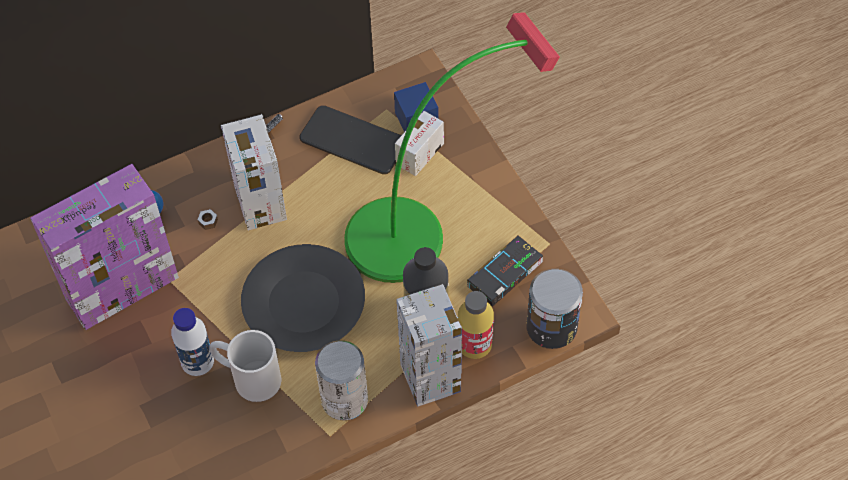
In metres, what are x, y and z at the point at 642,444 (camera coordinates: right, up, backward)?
(0.442, -0.413, -3.039)

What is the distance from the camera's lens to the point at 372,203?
2.278 metres

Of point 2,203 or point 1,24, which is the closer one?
point 1,24

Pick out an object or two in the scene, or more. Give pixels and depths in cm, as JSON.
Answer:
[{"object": "plate", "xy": [303, 297], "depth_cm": 220.9}, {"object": "box", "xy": [254, 172], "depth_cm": 215.9}]

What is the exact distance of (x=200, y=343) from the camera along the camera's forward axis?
6.834 ft

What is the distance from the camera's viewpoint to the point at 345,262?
2225 mm

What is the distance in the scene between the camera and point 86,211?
2031 mm

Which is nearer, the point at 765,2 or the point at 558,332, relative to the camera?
the point at 558,332

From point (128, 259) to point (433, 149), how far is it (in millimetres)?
508

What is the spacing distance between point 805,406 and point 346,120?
4.141ft

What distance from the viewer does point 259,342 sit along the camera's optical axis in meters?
2.106

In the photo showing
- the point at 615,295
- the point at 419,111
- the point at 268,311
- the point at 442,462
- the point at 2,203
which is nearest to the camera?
the point at 419,111

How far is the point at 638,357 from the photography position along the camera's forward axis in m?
3.143

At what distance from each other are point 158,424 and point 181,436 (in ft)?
0.127

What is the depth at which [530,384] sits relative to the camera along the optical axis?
311.4 centimetres

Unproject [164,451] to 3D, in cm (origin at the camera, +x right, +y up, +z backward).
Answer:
(-36.1, -29.4, -208.9)

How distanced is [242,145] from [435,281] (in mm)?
349

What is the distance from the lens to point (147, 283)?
219.5 cm
